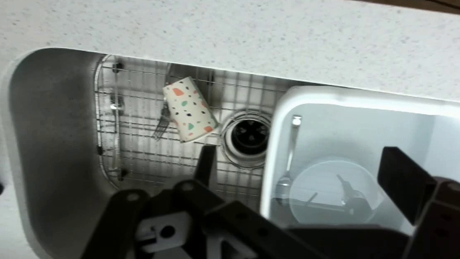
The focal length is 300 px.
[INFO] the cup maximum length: 11 centimeters
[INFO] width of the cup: 7 centimeters
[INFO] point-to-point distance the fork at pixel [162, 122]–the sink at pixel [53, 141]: 20 centimeters
